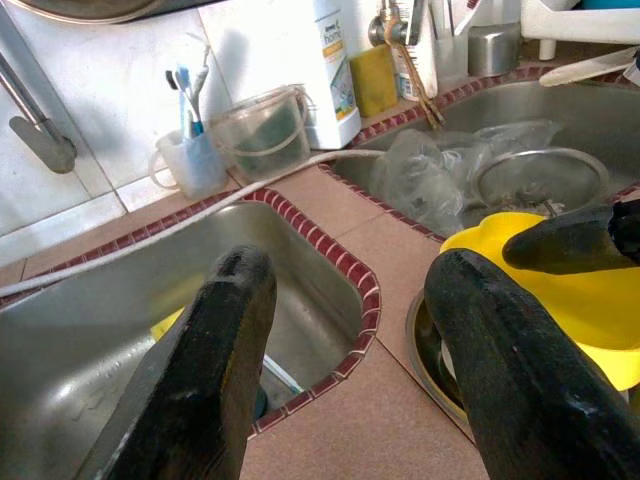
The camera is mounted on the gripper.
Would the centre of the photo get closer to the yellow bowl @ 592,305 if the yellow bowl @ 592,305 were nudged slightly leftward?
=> Yes.
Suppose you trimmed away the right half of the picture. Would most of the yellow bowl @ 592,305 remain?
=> No.
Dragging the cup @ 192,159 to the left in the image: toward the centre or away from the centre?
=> Away from the centre.
